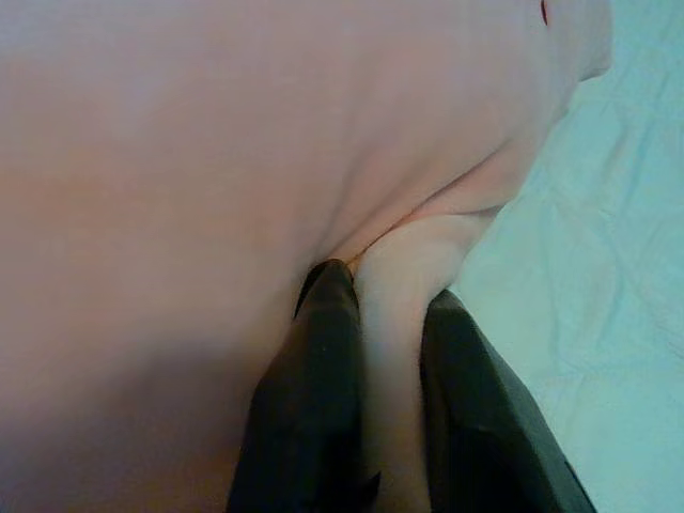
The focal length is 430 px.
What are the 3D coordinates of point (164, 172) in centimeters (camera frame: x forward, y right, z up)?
(7.1, -3.0, 1.4)

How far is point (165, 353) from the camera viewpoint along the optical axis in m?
0.071

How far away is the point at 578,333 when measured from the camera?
0.217m

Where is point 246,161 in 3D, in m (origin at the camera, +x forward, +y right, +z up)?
(0.075, -0.017, 0.016)

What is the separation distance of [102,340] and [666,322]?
266 millimetres

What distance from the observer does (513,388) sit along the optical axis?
63 mm

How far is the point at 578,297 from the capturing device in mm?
229

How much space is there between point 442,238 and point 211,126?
5.2 centimetres

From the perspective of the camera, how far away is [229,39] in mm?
75

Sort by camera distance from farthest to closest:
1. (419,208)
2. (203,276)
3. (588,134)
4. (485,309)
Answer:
(588,134), (485,309), (419,208), (203,276)

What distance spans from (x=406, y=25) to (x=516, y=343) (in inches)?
6.58

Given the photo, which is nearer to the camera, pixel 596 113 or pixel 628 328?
pixel 628 328

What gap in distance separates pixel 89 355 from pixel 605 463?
0.208 m

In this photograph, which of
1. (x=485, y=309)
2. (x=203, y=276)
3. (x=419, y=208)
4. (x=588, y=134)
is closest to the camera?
(x=203, y=276)

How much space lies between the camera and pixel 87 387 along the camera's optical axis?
6.8 centimetres

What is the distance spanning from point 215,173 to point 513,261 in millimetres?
198

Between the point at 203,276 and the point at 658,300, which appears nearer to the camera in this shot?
the point at 203,276

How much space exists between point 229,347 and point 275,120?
41mm

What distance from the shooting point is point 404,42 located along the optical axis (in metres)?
0.086

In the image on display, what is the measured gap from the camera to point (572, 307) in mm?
225

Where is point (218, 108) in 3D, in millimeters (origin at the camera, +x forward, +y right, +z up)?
(74, -21, 25)

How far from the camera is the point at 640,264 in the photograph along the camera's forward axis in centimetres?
24.9

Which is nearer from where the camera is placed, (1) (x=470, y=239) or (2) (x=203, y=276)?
(2) (x=203, y=276)
